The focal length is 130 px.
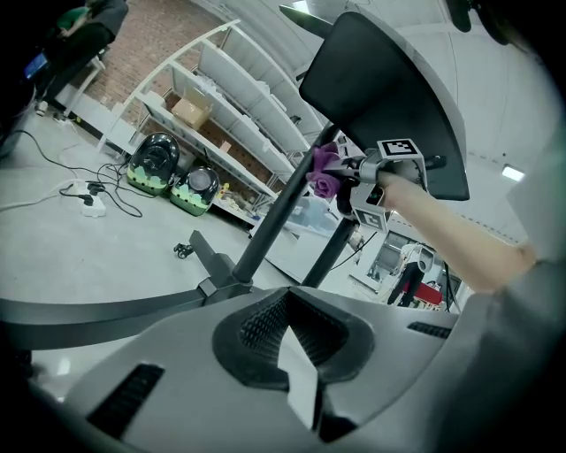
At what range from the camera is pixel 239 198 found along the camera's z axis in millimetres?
2004

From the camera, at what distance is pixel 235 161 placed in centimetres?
126.9

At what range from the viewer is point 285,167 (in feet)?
5.693

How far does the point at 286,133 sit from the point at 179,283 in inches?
79.32

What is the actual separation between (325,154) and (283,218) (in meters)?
0.181

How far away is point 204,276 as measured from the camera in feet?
1.399

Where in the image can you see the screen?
(389, 96)

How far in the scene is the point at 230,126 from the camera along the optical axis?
4.575 feet

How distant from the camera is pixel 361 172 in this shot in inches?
7.47

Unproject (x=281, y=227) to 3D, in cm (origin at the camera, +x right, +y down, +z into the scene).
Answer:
(-0.8, 1.2, 31.6)

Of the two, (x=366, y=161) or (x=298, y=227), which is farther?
(x=298, y=227)

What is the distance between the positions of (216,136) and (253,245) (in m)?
1.972

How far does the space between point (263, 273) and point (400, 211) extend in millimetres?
776

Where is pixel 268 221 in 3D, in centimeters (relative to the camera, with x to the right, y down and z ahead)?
(-3.8, -0.3, 30.7)

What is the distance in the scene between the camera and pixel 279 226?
0.309 metres

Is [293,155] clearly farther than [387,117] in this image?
Yes

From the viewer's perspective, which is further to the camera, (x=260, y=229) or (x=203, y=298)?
(x=260, y=229)

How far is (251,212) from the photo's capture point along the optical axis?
1.747 m
